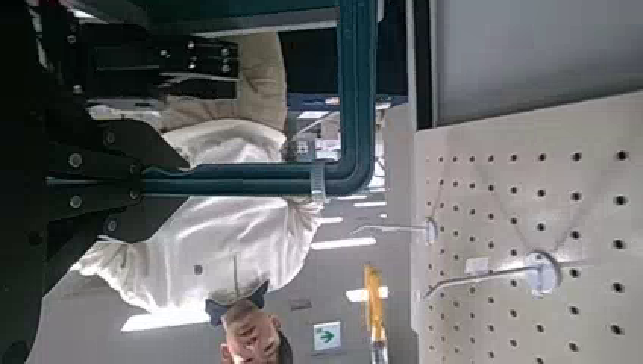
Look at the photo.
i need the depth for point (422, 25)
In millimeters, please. Point (422, 25) sits about 475 mm away.
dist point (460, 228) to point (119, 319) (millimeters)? My estimate is 3370 mm.
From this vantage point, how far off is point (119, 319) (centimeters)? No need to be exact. Looks like 287 cm.
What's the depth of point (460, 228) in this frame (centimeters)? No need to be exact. I'd estimate 37 cm.
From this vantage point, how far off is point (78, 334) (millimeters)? I'd say 2764 mm.
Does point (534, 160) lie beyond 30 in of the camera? No
